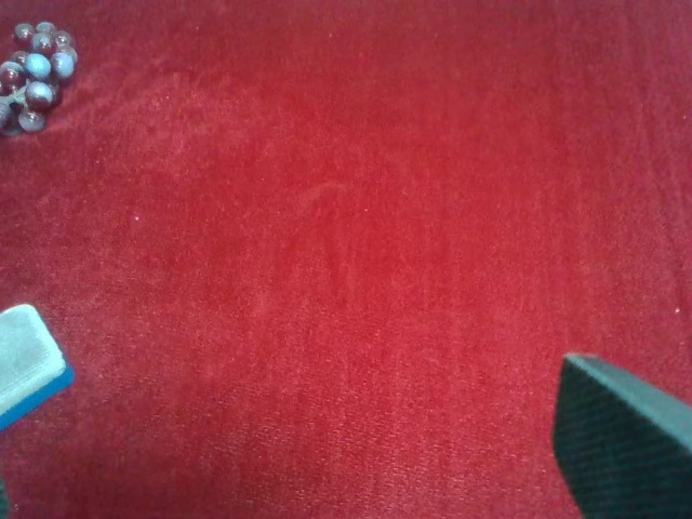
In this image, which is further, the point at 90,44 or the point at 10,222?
the point at 90,44

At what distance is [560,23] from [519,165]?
13.8cm

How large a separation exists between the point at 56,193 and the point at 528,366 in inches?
13.01

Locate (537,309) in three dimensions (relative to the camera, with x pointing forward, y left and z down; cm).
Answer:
(38.9, -10.9, 2.1)

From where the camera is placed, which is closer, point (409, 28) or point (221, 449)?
point (221, 449)

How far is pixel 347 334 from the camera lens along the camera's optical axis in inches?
15.38

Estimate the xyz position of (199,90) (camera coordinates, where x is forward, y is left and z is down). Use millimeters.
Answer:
(496, 113, -136)

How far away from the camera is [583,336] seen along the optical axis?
379 mm

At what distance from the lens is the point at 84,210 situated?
44.9 cm

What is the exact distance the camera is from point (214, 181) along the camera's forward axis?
17.85 inches

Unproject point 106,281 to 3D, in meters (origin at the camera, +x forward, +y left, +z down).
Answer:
(0.420, 0.155, 0.005)

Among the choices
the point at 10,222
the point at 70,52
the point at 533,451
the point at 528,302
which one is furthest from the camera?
the point at 70,52

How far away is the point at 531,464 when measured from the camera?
34.7 cm

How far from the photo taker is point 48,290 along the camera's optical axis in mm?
420

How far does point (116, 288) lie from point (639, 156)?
0.346 m

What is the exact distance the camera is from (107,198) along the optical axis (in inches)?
17.83

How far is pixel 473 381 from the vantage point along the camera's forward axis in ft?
1.217

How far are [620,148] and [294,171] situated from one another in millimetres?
216

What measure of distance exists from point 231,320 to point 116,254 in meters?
0.094

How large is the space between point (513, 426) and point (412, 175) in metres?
0.177

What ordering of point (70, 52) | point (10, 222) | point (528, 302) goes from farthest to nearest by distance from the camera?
point (70, 52) > point (10, 222) > point (528, 302)

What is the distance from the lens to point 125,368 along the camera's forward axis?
0.390 m
